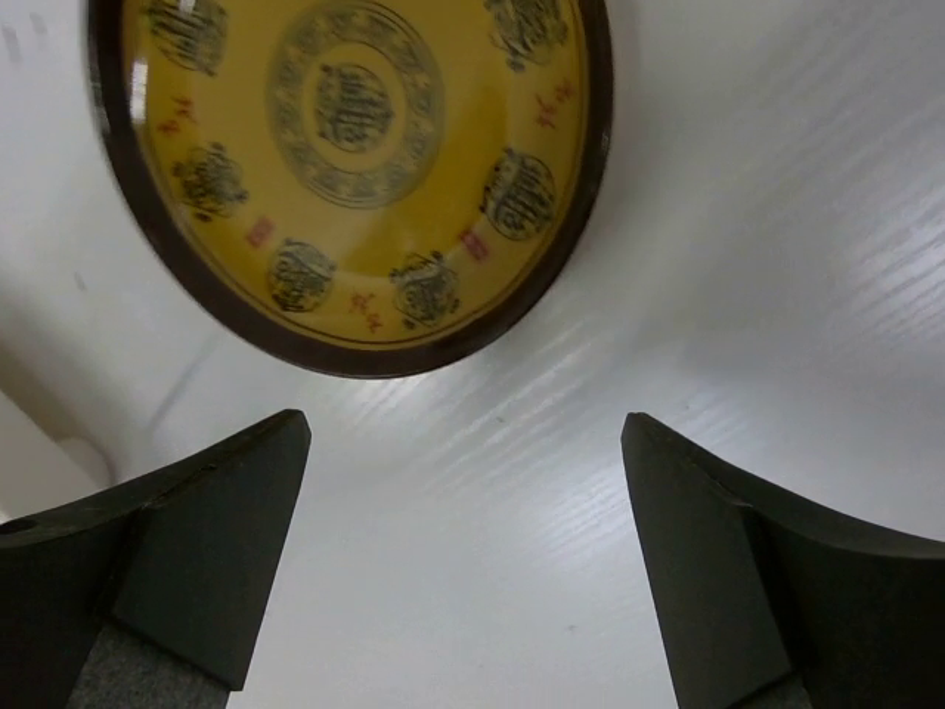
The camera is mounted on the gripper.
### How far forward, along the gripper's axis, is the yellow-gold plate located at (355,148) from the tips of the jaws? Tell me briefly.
About 7.2 centimeters, forward only.

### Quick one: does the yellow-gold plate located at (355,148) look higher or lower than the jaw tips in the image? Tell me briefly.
In the image, the yellow-gold plate located at (355,148) appears higher than the jaw tips.

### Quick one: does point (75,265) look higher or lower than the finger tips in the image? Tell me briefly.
In the image, point (75,265) appears higher than the finger tips.

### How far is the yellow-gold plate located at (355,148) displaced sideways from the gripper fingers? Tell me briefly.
Close to 3.3 centimeters left.

